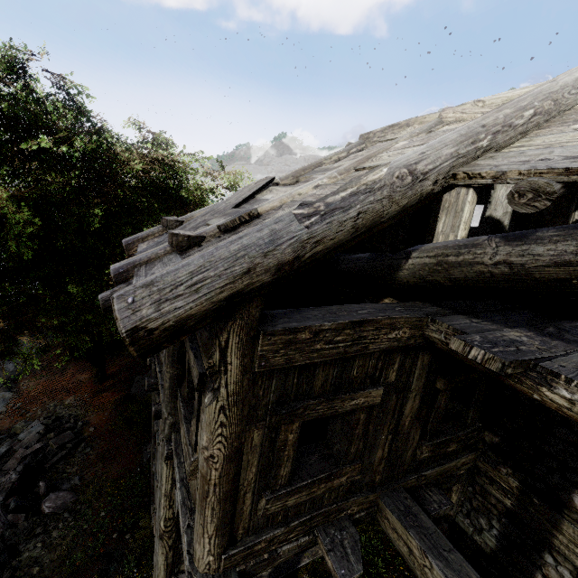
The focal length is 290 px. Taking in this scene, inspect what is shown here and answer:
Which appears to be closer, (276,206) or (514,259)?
(514,259)

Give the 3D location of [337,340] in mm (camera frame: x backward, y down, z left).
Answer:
(-2830, 509, -473)

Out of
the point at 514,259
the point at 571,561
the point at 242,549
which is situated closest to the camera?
the point at 514,259

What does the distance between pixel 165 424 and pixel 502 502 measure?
567cm

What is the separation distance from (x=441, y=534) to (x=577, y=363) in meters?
2.76

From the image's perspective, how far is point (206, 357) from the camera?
2.50m

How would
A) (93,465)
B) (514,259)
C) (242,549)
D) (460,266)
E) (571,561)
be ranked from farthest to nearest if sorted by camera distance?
(93,465) → (571,561) → (242,549) → (460,266) → (514,259)

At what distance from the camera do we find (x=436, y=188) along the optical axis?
2.74m

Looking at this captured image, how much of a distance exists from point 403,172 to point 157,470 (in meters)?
8.07

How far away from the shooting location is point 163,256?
3.96 meters

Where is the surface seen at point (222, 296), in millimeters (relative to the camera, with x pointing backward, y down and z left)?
(-2115, 56, 486)

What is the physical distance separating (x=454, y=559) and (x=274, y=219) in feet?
14.4

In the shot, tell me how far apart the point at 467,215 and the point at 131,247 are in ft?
34.0

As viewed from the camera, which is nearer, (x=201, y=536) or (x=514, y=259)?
(x=514, y=259)

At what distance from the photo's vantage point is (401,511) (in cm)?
387

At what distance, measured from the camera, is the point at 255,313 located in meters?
2.40

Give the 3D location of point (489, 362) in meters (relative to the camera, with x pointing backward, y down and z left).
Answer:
(-2.41, 0.61, -1.67)

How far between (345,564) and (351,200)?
4085 millimetres

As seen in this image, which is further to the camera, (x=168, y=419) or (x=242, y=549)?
(x=168, y=419)

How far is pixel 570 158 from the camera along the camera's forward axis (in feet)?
6.95

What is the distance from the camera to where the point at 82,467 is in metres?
9.94

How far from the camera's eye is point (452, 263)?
297 cm

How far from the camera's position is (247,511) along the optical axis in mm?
3184
